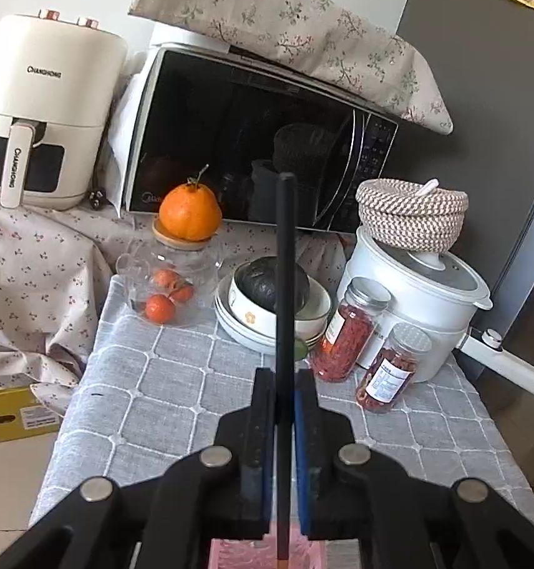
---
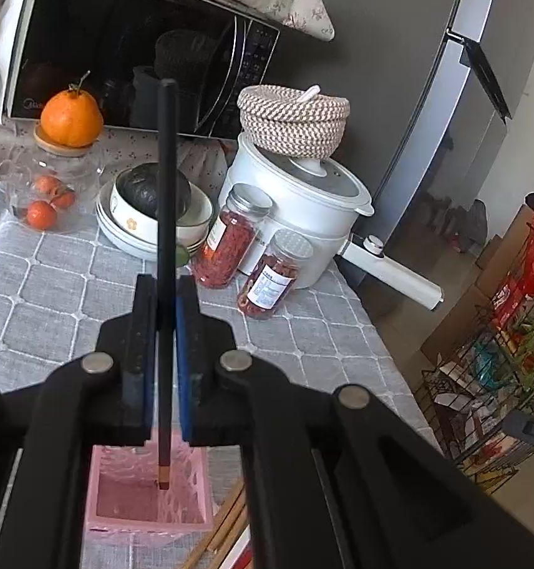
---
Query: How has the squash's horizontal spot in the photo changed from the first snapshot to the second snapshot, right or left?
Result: left
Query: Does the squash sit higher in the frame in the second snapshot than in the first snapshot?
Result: yes
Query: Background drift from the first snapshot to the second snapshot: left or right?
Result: left
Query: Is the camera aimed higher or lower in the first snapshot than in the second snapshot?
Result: higher
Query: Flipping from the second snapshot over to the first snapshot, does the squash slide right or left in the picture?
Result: right
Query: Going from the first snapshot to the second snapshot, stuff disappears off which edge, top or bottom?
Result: top
